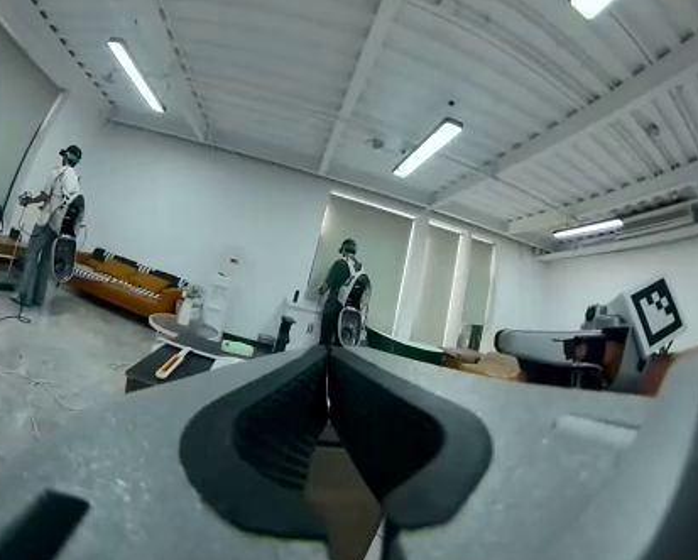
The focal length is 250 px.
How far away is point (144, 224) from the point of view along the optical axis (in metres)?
2.99

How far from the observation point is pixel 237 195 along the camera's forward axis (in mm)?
3360

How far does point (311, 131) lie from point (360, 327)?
2444mm

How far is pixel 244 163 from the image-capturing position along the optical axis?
3369 mm

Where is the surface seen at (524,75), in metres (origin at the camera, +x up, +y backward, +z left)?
(1.464, -1.354, -1.406)

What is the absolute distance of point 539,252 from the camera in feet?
16.67

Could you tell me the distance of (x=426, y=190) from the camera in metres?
3.90

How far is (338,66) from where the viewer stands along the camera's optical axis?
1.67 m

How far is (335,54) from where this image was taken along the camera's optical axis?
60.87 inches

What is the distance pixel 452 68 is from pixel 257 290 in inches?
133.08

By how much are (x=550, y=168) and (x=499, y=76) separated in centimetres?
160.4

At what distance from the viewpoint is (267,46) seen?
4.907 ft

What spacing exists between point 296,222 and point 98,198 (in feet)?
10.44

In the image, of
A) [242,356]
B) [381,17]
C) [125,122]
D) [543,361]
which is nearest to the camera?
[543,361]

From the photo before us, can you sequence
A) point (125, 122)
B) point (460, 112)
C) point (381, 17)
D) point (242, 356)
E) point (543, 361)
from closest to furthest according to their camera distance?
point (543, 361) < point (242, 356) < point (381, 17) < point (460, 112) < point (125, 122)

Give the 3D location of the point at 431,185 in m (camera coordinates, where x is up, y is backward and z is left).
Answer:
(1.424, -3.689, -1.310)

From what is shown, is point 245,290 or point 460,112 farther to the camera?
point 245,290

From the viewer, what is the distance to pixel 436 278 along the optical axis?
4.46 m

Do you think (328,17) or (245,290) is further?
(245,290)

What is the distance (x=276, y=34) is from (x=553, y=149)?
9.051 ft

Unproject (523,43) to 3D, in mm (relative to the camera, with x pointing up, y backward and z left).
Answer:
(1508, -1089, -1252)

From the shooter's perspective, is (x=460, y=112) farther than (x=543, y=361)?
Yes

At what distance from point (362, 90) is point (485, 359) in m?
3.58
